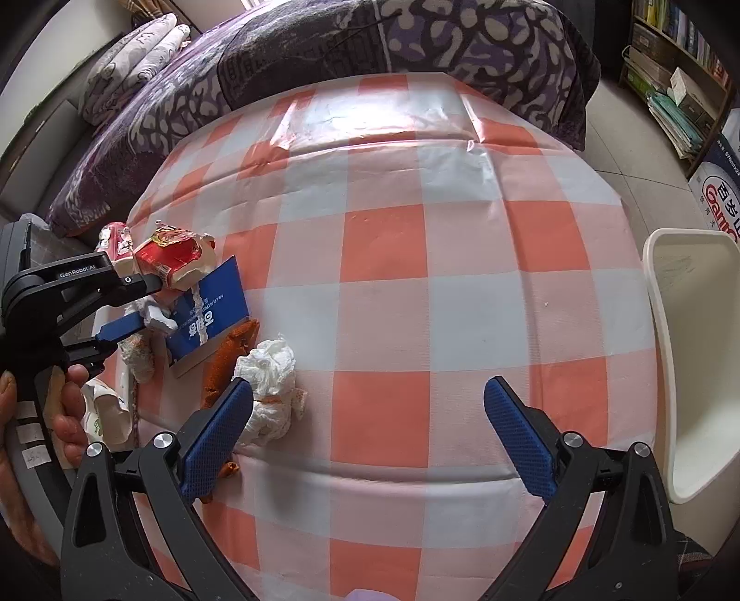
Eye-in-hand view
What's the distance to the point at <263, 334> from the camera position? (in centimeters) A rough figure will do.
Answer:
From the viewpoint of this photo, the point at <263, 334> is 19 centimeters away.
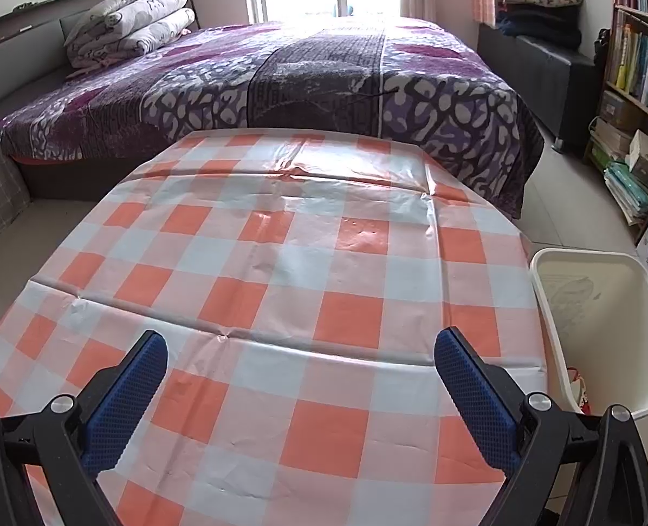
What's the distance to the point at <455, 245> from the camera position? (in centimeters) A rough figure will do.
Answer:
From the viewpoint of this photo, the point at <455, 245> is 35 centimeters away.
